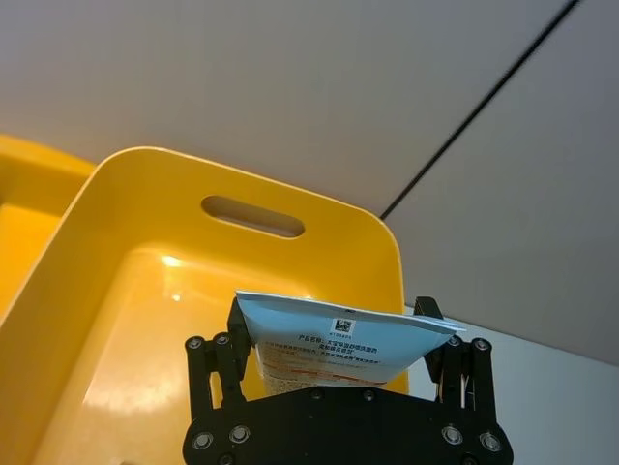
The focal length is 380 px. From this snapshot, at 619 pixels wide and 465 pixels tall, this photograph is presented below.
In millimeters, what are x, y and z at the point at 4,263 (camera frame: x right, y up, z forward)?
(-232, -23, 285)

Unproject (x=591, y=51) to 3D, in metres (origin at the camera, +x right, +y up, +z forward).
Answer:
(0.124, 0.080, 0.167)

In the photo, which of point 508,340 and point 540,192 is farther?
point 508,340

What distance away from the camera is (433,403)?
117 millimetres

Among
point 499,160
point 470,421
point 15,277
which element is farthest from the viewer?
point 15,277

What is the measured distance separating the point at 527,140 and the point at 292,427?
0.633ft

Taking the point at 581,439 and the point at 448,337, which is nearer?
the point at 448,337

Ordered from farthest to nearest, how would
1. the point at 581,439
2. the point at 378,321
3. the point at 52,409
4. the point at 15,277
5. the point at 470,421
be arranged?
the point at 581,439 → the point at 15,277 → the point at 52,409 → the point at 378,321 → the point at 470,421

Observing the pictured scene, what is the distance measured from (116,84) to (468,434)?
0.24m

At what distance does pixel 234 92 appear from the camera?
21.2cm

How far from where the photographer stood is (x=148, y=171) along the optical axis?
0.26 meters

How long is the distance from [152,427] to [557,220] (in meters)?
0.32

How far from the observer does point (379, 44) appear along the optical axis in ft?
0.58

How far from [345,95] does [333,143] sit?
0.04 meters

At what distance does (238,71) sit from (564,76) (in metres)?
0.16

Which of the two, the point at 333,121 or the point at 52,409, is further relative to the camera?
the point at 52,409

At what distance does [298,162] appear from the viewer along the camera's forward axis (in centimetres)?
25.2

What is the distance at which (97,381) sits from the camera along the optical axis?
0.27 metres

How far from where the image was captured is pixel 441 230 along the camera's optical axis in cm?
28.6

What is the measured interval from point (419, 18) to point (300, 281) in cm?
24.1

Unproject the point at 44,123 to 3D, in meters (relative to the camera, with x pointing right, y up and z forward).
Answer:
(-0.178, 0.073, 0.252)

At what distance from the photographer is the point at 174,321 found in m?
0.31

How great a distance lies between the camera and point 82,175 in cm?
27.3
